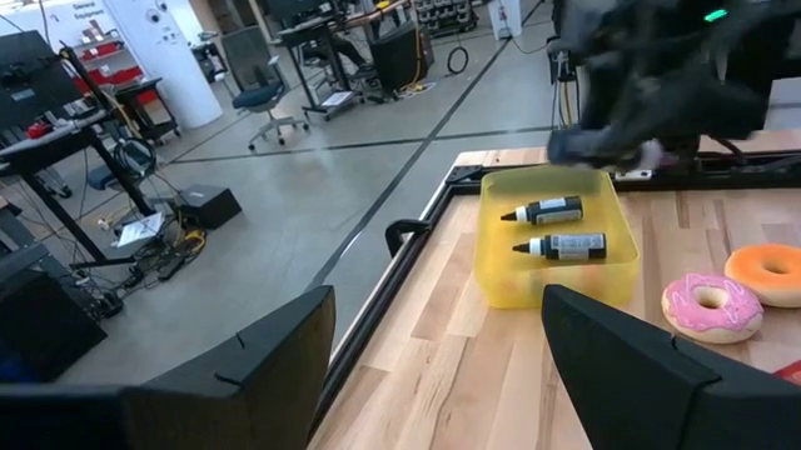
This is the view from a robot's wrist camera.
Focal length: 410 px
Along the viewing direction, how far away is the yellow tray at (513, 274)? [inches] ~19.0 inches
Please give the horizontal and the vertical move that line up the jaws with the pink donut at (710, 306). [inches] right by 12.2 inches; down by 6.5 inches
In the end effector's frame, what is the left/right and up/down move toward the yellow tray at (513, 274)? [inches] right by 4.7 inches; down by 6.3 inches
